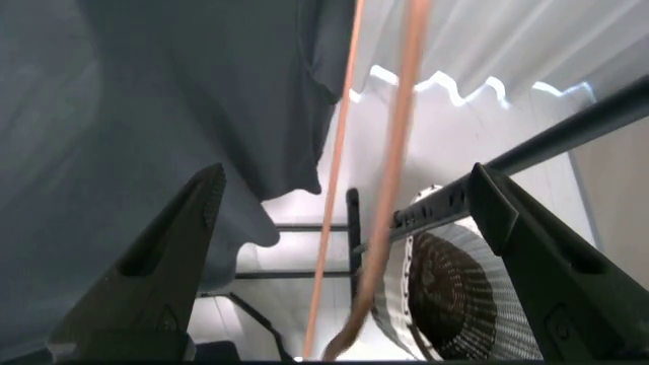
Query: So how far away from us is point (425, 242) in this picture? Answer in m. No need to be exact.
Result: ~0.96 metres
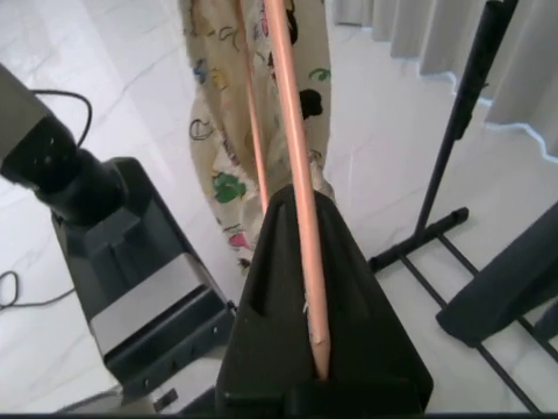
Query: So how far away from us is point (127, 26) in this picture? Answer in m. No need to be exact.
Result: ~2.06 metres
